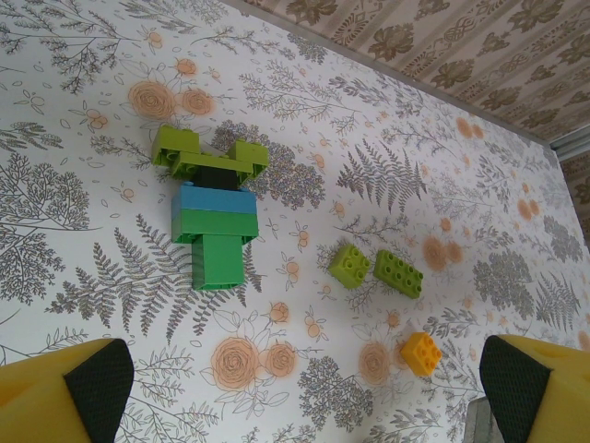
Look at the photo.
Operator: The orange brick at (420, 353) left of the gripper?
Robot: No.
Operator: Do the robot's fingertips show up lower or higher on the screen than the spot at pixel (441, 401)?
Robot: Higher.
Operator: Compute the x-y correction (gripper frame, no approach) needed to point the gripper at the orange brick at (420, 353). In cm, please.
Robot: right: 12.3 / down: 20.7
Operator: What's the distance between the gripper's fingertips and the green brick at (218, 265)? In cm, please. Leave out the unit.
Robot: 18.9
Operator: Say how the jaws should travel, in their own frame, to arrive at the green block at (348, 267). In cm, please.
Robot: right: 4.7 / down: 12.3 / forward: 23.1
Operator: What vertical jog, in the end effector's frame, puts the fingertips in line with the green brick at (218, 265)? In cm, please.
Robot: down: 7.6
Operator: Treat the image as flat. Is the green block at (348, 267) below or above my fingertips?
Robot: Above.
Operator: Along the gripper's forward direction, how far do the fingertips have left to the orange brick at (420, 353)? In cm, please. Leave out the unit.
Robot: 20.1
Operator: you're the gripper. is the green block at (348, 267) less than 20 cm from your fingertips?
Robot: No.
